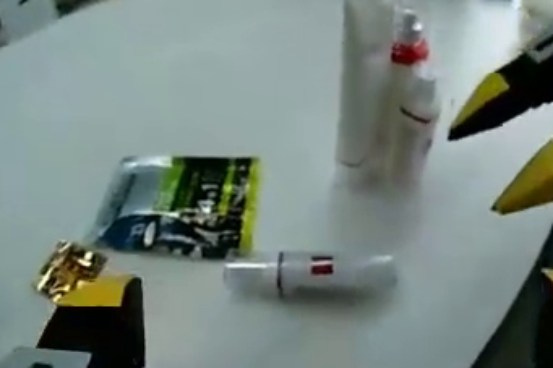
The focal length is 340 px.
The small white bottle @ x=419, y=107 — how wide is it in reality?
1.4 inches

